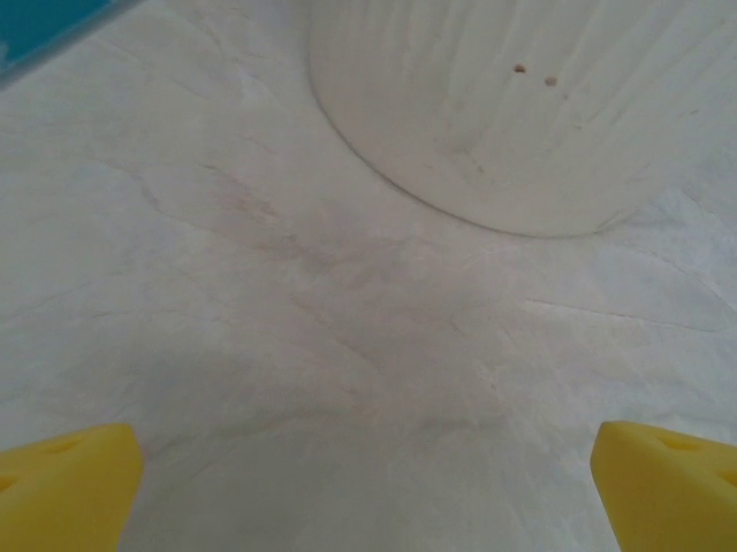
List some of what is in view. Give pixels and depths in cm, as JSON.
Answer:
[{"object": "white bin", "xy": [518, 115], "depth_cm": 15.7}]

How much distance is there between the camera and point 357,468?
0.149 meters

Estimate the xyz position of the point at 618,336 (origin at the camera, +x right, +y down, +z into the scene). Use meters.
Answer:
(0.115, 0.026, 0.201)

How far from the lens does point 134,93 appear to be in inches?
8.29

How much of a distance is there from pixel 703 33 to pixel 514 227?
3.94 inches

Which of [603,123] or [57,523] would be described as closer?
[57,523]

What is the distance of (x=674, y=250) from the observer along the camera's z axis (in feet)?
0.780

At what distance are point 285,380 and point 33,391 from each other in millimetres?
78

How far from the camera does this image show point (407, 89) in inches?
6.79

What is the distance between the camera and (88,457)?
0.244ft

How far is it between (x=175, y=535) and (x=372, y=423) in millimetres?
68

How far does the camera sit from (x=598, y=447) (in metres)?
0.095

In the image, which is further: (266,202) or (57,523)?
(266,202)

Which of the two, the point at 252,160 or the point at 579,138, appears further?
the point at 252,160

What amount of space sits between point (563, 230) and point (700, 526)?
16.6 cm

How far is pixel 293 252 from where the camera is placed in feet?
0.609

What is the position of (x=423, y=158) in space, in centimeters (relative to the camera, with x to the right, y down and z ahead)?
(2.6, -5.1, 19.2)

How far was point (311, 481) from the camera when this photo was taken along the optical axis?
0.144 meters
